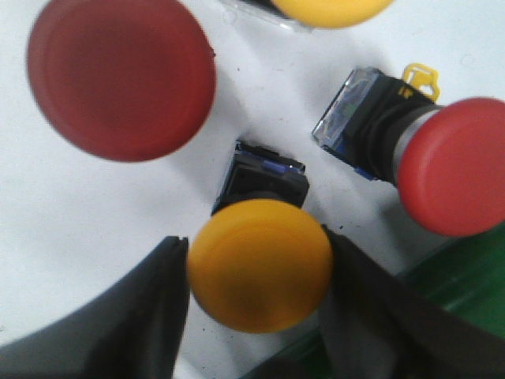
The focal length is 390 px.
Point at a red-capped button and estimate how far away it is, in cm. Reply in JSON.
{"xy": [451, 173], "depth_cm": 10.1}
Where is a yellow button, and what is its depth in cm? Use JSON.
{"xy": [260, 260], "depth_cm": 10.4}
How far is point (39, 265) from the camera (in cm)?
17.1
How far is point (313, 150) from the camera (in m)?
0.175
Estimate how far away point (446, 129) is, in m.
0.098
